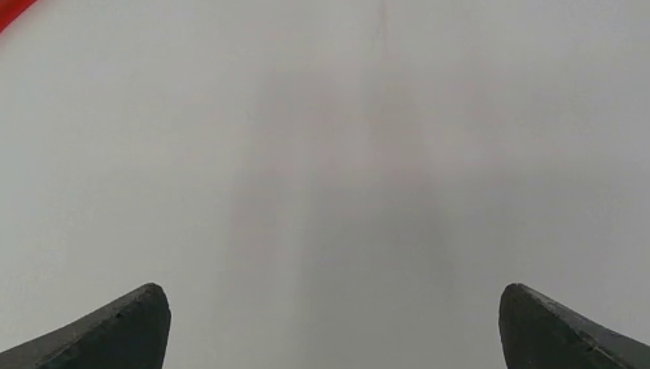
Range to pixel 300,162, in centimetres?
29.0 cm
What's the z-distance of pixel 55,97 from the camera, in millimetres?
321 mm
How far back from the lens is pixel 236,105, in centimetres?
31.3 cm
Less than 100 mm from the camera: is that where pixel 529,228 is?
no
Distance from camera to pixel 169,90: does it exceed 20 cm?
yes
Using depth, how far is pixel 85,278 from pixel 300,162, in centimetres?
11.6 cm
